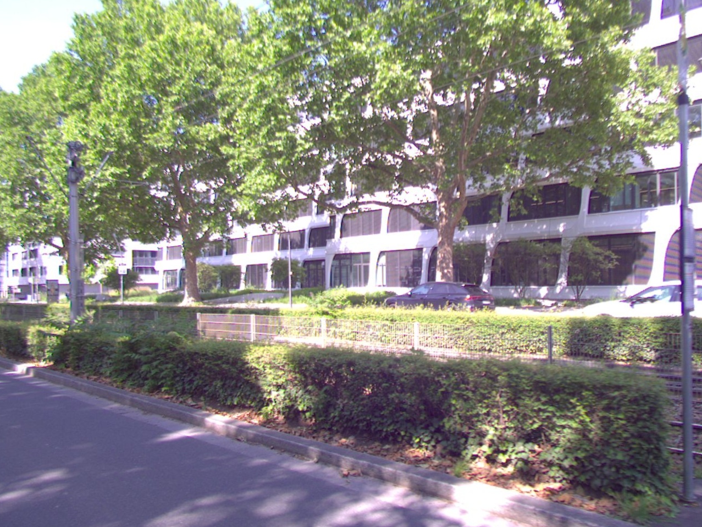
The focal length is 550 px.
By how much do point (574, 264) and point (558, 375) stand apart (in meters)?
24.5

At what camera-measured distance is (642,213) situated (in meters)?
31.4

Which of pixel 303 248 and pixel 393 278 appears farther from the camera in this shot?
pixel 303 248

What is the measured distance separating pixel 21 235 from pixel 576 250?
2036 inches

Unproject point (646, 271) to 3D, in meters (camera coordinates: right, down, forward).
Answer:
(17.61, 0.45, 31.43)

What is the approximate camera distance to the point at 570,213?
35046mm

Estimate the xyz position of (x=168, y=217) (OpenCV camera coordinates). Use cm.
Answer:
(-1552, -382, 4847)

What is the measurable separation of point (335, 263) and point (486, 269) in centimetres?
1632

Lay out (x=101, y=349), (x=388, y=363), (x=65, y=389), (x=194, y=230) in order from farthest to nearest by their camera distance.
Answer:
(x=194, y=230)
(x=388, y=363)
(x=65, y=389)
(x=101, y=349)

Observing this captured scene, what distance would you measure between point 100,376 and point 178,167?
37.7 meters

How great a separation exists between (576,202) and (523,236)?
13.7 ft

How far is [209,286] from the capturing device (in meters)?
63.9

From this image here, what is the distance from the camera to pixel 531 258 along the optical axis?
32.0m

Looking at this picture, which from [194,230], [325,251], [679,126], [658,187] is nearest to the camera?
[679,126]

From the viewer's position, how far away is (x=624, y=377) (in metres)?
8.92

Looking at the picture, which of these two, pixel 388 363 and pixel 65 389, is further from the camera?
pixel 388 363

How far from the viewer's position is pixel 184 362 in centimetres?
780

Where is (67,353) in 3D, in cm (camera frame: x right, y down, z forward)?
(-544, 170, 1097)

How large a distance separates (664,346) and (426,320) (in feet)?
17.8

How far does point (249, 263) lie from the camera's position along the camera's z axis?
70.9 metres

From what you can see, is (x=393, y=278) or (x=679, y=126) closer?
(x=679, y=126)

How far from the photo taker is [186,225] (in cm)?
4638

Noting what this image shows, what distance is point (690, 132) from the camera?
3.43m
